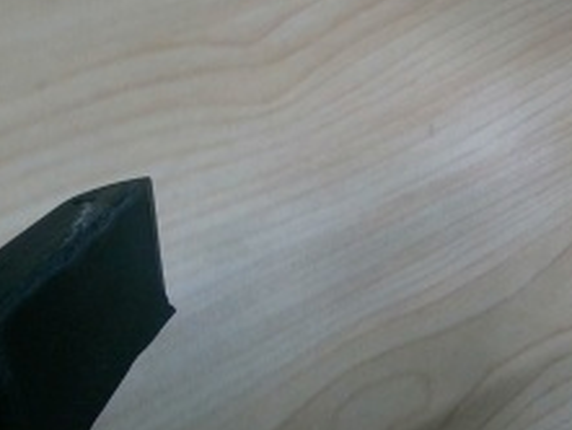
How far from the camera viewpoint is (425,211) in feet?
0.491

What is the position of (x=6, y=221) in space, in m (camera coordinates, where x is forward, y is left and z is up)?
(0.165, 0.074, -0.001)

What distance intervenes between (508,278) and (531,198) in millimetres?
25

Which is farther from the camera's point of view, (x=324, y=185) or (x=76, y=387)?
(x=324, y=185)

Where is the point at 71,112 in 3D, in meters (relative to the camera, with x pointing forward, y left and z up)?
(0.179, 0.064, 0.031)

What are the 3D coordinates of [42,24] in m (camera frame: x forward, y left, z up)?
(0.199, 0.080, 0.064)

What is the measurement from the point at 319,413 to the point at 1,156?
0.384ft

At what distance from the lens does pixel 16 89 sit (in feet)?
0.612

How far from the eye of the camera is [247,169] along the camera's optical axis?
0.163 metres

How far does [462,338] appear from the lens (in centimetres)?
13.4

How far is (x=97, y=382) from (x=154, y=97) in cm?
11.9

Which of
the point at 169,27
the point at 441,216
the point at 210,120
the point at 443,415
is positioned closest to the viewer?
the point at 443,415

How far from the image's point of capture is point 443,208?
0.490 ft

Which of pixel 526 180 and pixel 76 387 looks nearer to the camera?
pixel 76 387

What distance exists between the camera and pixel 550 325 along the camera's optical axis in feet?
0.432

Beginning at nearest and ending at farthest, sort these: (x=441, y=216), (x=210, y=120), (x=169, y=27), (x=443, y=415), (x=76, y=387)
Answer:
(x=76, y=387) < (x=443, y=415) < (x=441, y=216) < (x=210, y=120) < (x=169, y=27)

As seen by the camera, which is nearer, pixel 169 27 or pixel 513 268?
pixel 513 268

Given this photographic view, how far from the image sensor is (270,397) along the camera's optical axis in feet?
0.440

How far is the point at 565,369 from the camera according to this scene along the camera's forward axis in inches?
4.99

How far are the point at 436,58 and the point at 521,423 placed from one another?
0.361 feet

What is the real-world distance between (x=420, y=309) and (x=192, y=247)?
62mm

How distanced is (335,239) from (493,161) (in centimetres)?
5.1

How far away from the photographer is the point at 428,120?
0.534ft
